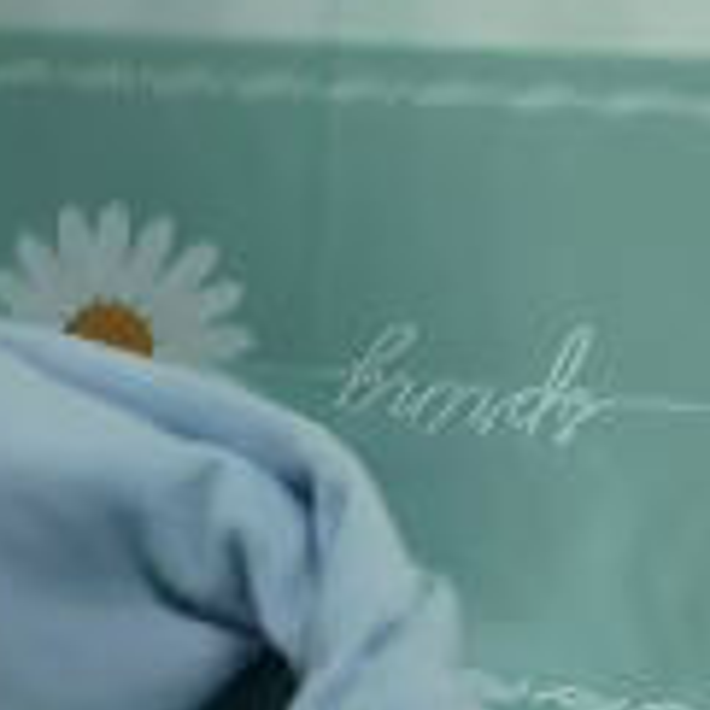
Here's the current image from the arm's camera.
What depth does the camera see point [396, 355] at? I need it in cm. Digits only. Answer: 51.1
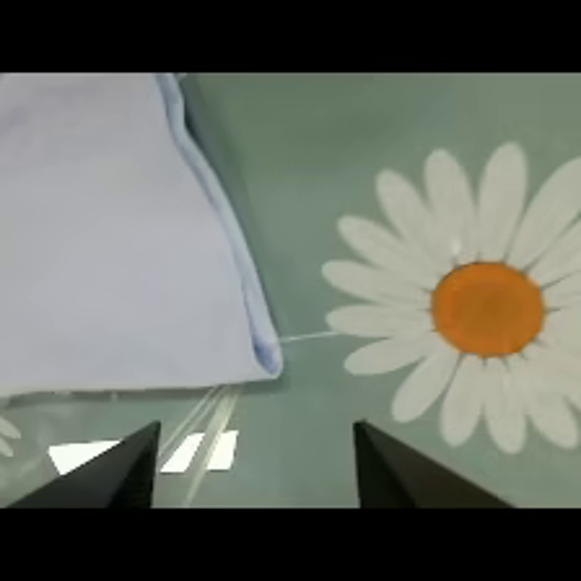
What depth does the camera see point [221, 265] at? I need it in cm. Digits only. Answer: 24.9
